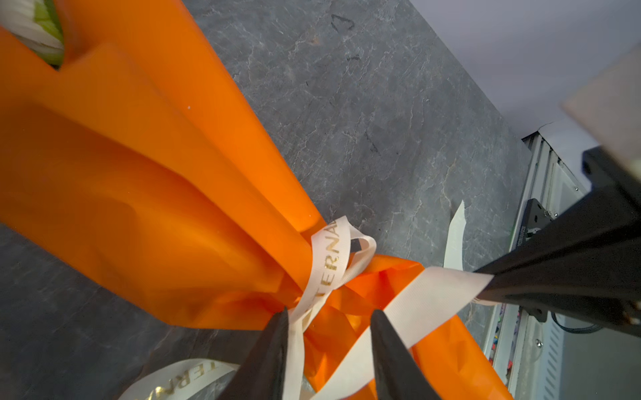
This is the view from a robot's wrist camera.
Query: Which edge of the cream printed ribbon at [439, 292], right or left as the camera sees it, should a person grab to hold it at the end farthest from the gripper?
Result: right
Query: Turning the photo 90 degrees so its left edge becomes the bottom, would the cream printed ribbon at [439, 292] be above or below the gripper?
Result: above
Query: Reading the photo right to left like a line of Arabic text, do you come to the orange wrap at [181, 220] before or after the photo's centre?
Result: after
